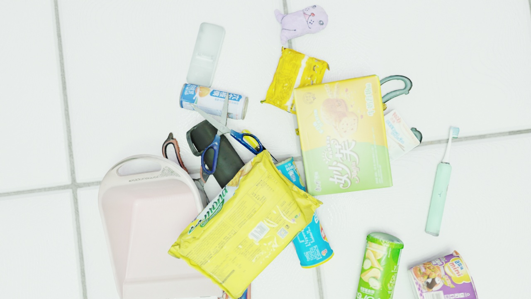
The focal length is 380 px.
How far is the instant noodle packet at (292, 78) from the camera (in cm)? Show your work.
Edges: (306, 55), (284, 110)
Real span across the line of sight ≈ 12.2 cm
Span in the image = √((306 - 284)² + (110 - 55)²) = 59 px
Distance = focal length · real span / span in the image = 380 · 12.2 / 59 = 78.6 cm
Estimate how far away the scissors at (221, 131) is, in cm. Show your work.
Edges: (228, 93), (255, 154)
Real span across the line of sight ≈ 12.7 cm
Span in the image = √((255 - 228)² + (154 - 93)²) = 67 px
Distance = focal length · real span / span in the image = 380 · 12.7 / 67 = 72.0 cm
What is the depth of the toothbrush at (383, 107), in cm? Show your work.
Edges: (295, 131), (386, 105)
Real span across the line of sight ≈ 19.4 cm
Span in the image = √((386 - 295)² + (131 - 105)²) = 95 px
Distance = focal length · real span / span in the image = 380 · 19.4 / 95 = 77.6 cm
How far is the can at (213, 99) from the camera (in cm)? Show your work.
Edges: (180, 94), (247, 108)
Real span across the line of sight ≈ 14.1 cm
Span in the image = √((247 - 180)² + (108 - 94)²) = 68 px
Distance = focal length · real span / span in the image = 380 · 14.1 / 68 = 78.8 cm
